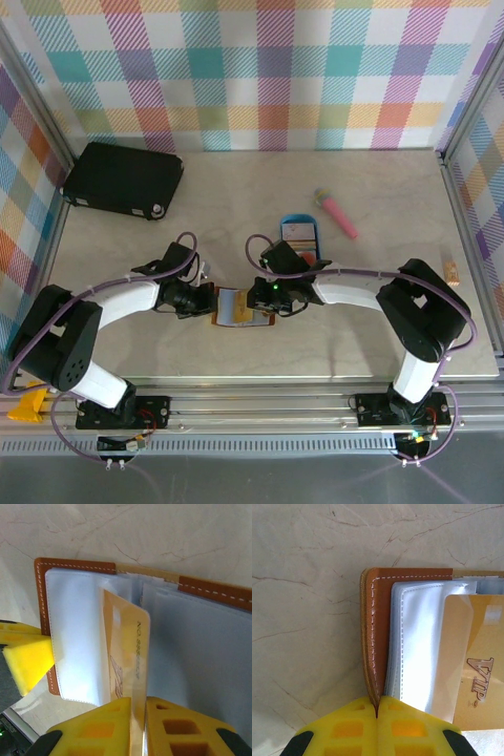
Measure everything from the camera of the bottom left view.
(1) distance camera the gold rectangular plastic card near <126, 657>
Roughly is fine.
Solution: 9 cm.
